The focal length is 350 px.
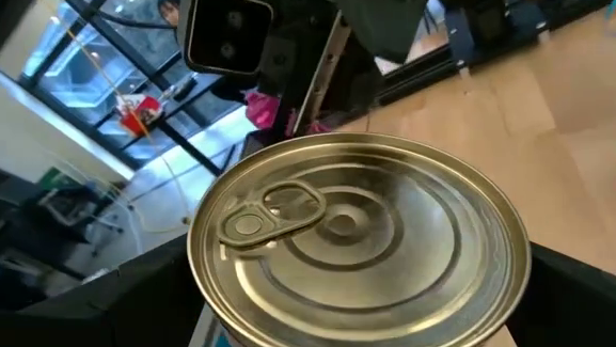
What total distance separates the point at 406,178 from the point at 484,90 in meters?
0.509

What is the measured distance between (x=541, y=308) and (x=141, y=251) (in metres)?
3.324

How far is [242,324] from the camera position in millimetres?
71

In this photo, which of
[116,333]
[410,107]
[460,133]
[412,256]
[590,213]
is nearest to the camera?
[116,333]

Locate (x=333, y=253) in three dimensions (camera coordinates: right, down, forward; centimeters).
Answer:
(0.6, 2.0, 8.5)

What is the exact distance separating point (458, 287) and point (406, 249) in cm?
1.4

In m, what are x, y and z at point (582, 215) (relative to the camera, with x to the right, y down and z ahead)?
(0.264, 0.040, 0.328)

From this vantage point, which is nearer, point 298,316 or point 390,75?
point 298,316

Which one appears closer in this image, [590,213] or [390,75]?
[590,213]

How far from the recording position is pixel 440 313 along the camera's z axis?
0.072 m

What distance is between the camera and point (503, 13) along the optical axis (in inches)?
19.92

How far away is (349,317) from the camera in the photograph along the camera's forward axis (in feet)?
0.238

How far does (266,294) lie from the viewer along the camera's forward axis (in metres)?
0.076

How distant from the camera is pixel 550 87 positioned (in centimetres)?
46.0

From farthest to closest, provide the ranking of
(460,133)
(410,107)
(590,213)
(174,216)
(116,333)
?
(174,216) → (410,107) → (460,133) → (590,213) → (116,333)

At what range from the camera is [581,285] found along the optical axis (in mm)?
67

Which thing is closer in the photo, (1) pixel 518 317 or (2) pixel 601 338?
(2) pixel 601 338

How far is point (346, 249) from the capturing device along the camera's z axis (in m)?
0.085

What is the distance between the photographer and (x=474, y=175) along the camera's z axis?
0.312 ft

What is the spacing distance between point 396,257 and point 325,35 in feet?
0.455

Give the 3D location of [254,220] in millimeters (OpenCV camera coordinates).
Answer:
(-14, 12, 89)

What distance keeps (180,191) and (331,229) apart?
11.471ft
